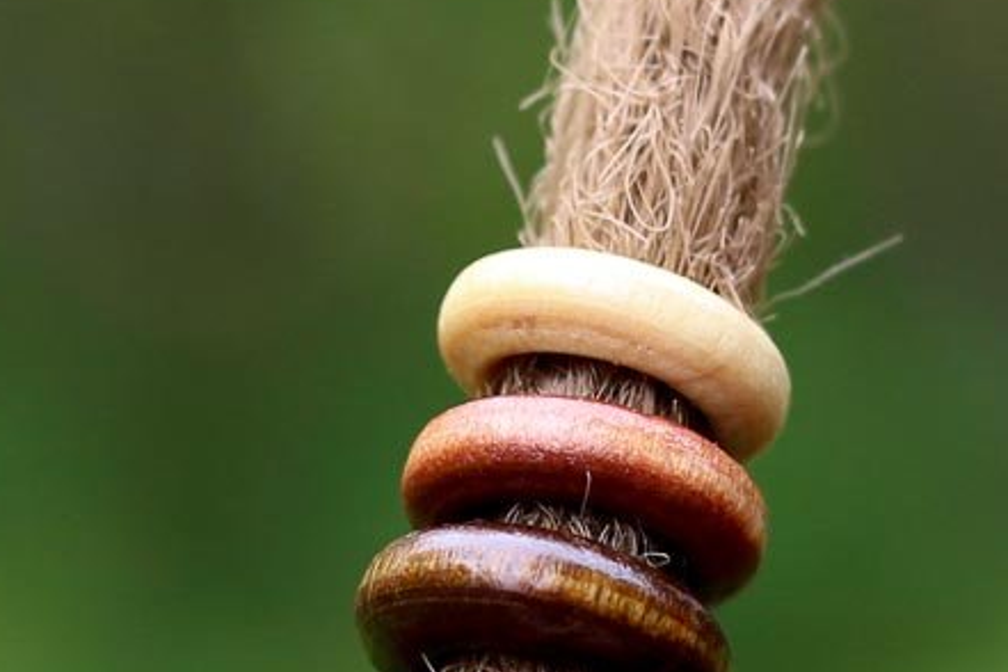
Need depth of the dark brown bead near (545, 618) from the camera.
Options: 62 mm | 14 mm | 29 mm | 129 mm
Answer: 129 mm
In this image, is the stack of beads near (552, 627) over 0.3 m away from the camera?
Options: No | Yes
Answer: No
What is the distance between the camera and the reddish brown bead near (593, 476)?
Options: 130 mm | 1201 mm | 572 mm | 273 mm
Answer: 130 mm
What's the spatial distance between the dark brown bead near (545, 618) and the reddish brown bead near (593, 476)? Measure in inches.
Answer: 0.2 in
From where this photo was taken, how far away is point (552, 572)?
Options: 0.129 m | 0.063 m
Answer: 0.129 m
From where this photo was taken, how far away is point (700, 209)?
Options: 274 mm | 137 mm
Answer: 137 mm
